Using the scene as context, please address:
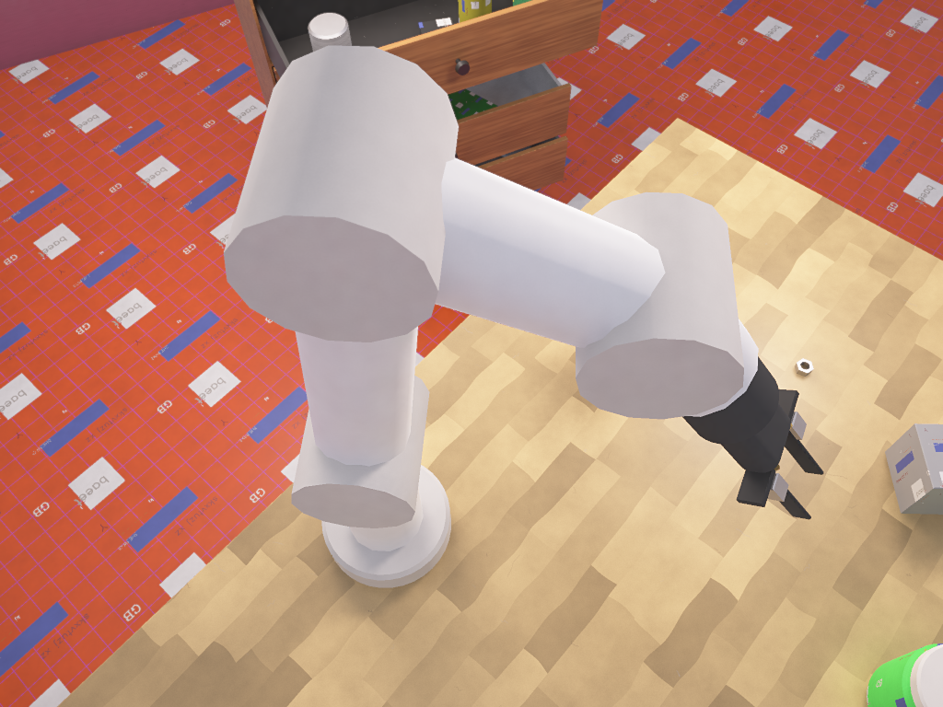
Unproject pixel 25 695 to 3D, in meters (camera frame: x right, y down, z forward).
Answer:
(-0.865, 0.664, 1.528)

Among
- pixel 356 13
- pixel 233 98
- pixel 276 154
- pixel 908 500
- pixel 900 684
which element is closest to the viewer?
pixel 276 154

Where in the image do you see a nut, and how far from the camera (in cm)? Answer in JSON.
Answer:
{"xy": [802, 370], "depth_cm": 86.0}

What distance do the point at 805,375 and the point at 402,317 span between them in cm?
63.8

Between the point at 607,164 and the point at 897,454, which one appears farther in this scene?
the point at 607,164

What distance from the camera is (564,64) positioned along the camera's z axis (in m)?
2.445

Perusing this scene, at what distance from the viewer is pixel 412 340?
0.458 metres

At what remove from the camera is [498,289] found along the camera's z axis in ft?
1.272

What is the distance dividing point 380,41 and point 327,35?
0.183 metres

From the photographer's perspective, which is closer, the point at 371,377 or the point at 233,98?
the point at 371,377

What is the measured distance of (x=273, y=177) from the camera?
1.071ft

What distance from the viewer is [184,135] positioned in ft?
7.594

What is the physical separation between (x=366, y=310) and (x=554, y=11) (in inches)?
50.28

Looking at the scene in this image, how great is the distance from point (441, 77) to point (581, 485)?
3.109 ft

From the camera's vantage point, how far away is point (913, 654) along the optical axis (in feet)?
2.113

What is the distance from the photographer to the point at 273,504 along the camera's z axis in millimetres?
801

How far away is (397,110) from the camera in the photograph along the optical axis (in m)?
0.348

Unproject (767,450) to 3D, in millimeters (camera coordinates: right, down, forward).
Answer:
(207, 68, 550)
